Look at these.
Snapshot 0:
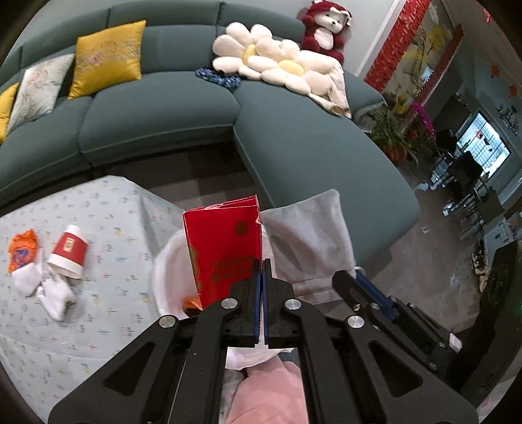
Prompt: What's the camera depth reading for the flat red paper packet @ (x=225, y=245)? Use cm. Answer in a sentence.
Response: The estimated depth of the flat red paper packet @ (x=225, y=245) from the camera is 12.8cm.

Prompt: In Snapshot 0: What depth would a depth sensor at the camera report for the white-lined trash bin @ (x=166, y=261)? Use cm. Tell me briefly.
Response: The scene depth at the white-lined trash bin @ (x=166, y=261) is 27.7cm.

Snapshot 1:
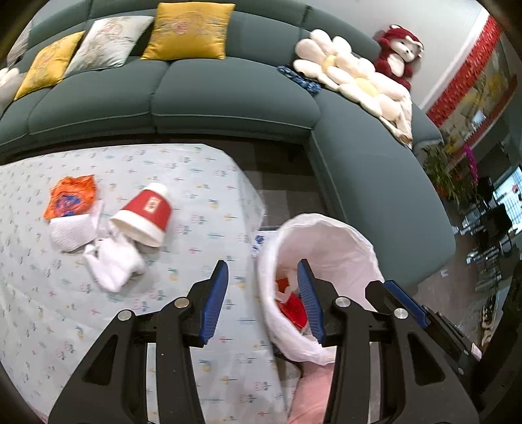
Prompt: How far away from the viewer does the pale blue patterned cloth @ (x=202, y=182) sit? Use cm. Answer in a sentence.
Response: The pale blue patterned cloth @ (x=202, y=182) has a depth from the camera of 35.1cm.

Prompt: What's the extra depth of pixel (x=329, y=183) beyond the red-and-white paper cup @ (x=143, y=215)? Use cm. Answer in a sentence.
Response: Behind the red-and-white paper cup @ (x=143, y=215), at a greater camera distance, sits pixel (x=329, y=183), by 46.2cm.

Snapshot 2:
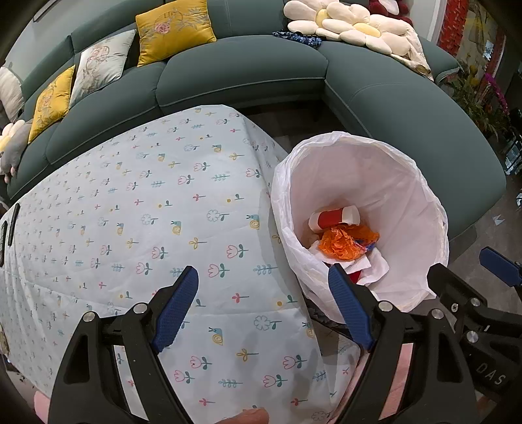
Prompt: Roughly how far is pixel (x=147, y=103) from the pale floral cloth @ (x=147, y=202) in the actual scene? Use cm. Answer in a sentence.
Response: The segment joining pixel (x=147, y=103) and the pale floral cloth @ (x=147, y=202) has a length of 59.9cm.

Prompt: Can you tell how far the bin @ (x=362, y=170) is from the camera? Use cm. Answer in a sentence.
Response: Seen from the camera, the bin @ (x=362, y=170) lies at a depth of 30.8cm.

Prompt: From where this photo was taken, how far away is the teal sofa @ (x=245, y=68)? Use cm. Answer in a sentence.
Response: Seen from the camera, the teal sofa @ (x=245, y=68) lies at a depth of 60.6cm.

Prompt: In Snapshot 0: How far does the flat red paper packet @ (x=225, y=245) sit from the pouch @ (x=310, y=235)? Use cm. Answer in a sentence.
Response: The actual distance between the pouch @ (x=310, y=235) and the flat red paper packet @ (x=225, y=245) is close to 7.3cm.

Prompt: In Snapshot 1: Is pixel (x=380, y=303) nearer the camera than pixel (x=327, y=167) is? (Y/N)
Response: Y

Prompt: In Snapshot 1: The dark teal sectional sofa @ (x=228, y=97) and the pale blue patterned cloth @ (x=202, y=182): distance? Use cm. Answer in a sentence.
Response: The Euclidean distance from the dark teal sectional sofa @ (x=228, y=97) to the pale blue patterned cloth @ (x=202, y=182) measures 48.5cm.

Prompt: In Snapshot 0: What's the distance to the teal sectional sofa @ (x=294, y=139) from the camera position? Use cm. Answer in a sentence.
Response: The z-distance from the camera to the teal sectional sofa @ (x=294, y=139) is 69.3cm.

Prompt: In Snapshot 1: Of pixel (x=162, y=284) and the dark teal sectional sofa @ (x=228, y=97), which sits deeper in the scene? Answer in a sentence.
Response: Between the dark teal sectional sofa @ (x=228, y=97) and pixel (x=162, y=284), the one that lies farther from the camera is the dark teal sectional sofa @ (x=228, y=97).

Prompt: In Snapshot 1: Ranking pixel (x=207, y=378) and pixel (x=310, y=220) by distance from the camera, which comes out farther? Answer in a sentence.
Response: Between pixel (x=207, y=378) and pixel (x=310, y=220), the greater distance from the camera belongs to pixel (x=310, y=220).

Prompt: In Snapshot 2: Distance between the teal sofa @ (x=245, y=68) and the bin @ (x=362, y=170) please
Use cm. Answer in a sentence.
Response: The distance separating the teal sofa @ (x=245, y=68) and the bin @ (x=362, y=170) is roughly 59.7cm.

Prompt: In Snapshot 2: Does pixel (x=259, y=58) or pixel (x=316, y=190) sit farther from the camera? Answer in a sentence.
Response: Of pixel (x=259, y=58) and pixel (x=316, y=190), the one with the larger depth is pixel (x=259, y=58).

